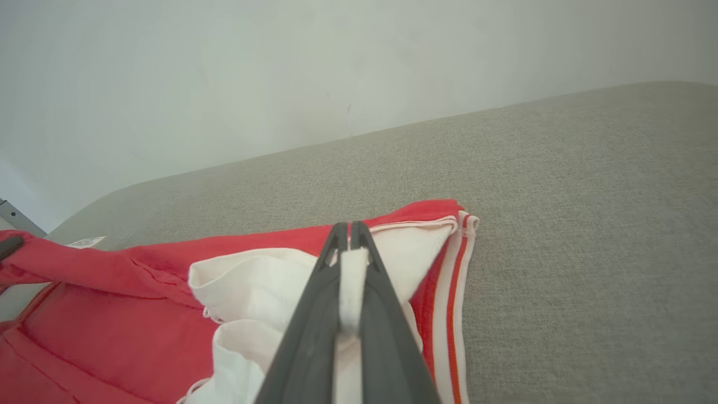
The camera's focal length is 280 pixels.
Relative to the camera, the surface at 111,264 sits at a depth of 23.1 cm.
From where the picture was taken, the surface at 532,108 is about 31.4 cm away.
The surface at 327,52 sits 47.1 cm from the camera.
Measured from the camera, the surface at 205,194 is 34.8 cm away.
